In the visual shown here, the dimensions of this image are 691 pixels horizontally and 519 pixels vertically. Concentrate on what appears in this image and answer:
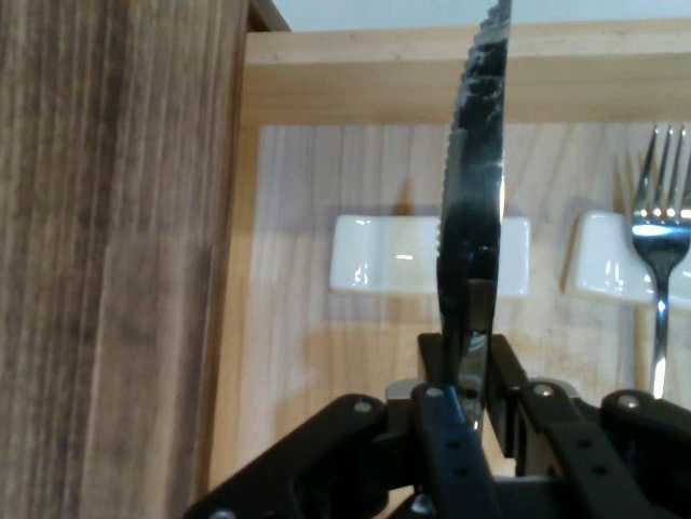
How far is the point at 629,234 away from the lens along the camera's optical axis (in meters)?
0.322

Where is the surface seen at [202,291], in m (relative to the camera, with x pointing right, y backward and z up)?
(-0.059, -0.270, -0.013)

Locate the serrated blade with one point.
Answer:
[474,204]

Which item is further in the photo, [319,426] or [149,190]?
[149,190]

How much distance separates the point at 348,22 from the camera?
0.387m

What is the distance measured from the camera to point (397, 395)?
0.147m

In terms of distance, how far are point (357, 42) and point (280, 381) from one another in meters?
0.189

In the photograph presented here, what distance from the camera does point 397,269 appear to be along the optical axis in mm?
344

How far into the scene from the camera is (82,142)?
0.290 m

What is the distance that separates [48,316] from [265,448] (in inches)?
5.66

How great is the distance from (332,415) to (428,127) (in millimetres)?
261

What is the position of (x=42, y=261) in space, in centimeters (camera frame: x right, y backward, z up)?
(-13.2, -28.8, -0.1)

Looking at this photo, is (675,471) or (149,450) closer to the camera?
(675,471)

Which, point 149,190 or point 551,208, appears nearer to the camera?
point 149,190

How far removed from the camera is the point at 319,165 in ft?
1.239

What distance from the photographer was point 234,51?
286 millimetres

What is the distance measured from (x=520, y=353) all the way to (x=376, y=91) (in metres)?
0.155

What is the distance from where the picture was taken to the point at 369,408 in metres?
0.135
